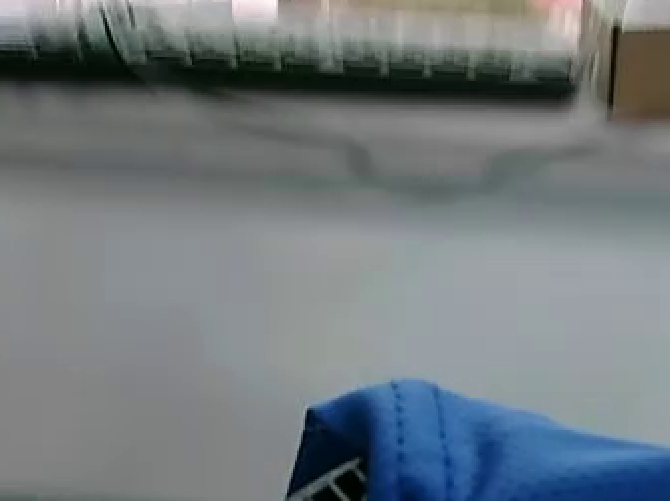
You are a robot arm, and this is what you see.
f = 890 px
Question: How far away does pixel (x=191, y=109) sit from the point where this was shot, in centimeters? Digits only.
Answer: 49.7

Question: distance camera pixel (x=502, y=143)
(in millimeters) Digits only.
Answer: 452

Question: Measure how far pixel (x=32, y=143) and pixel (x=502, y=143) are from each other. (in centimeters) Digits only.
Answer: 25.3

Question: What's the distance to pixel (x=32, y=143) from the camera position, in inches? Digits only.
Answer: 20.4

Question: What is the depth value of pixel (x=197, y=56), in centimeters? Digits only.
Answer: 51.2

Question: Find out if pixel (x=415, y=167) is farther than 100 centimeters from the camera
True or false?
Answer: false

